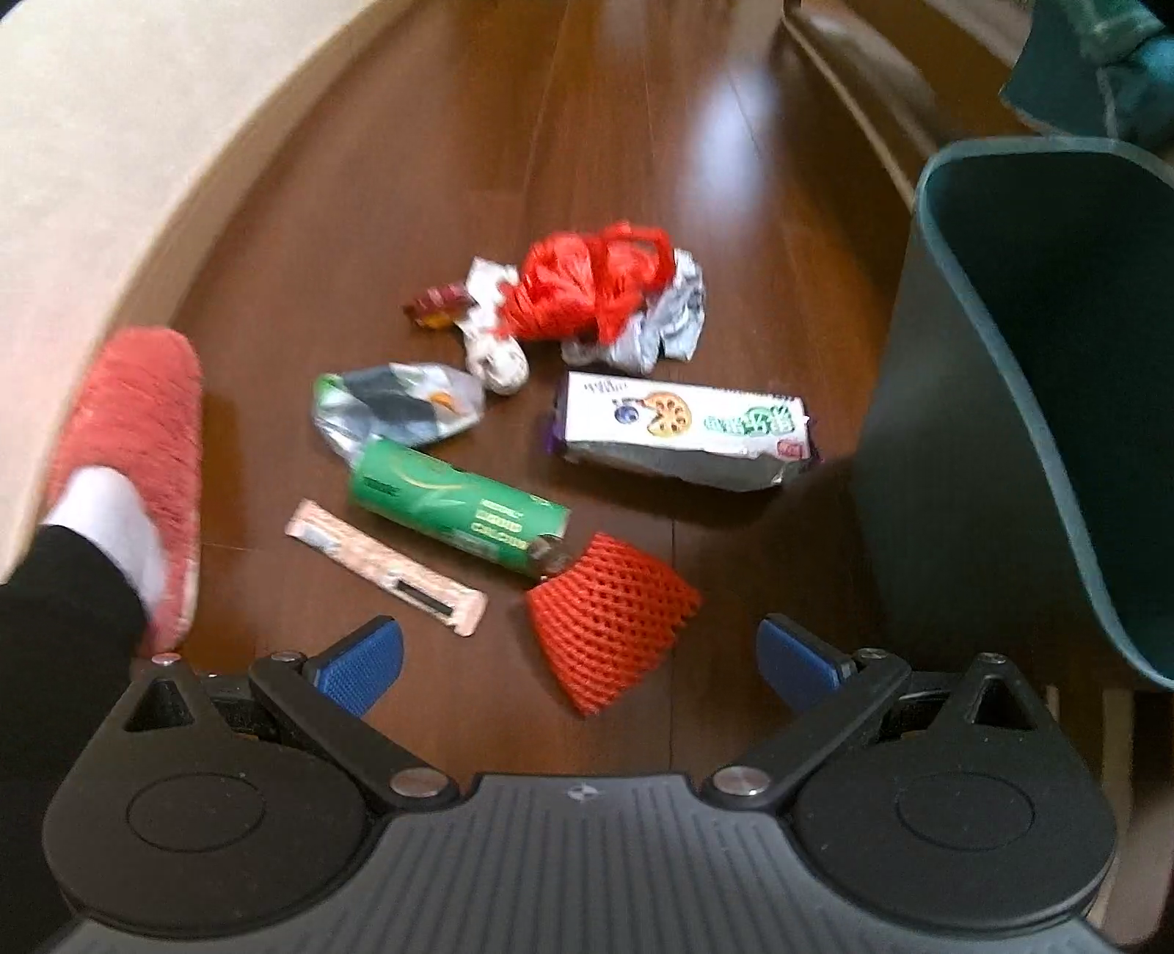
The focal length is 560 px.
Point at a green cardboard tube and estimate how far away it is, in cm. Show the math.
Pixel: (486, 518)
Opposite edges: (444, 540), (469, 473)
Apparent size = √((469 − 444)² + (540 − 473)²) = 72 px
Actual size ≈ 4.3 cm
Depth = focal length × actual size / apparent size = 560 × 4.3 / 72 = 33.4 cm
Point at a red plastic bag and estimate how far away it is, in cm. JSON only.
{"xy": [585, 286], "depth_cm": 36.9}
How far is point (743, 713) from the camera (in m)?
0.323
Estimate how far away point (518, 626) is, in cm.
33.8
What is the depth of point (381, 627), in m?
0.121
